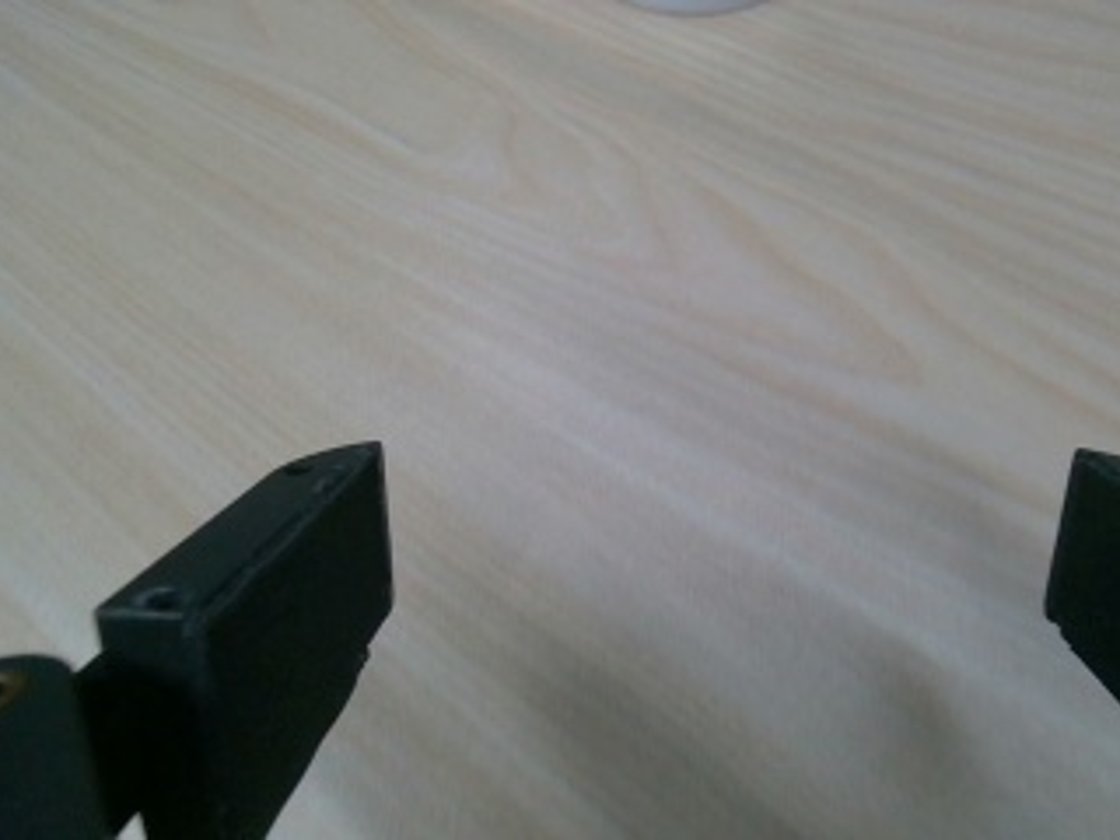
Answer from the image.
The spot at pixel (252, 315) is 0.0 centimeters above the table.
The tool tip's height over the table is 2.4 centimeters.
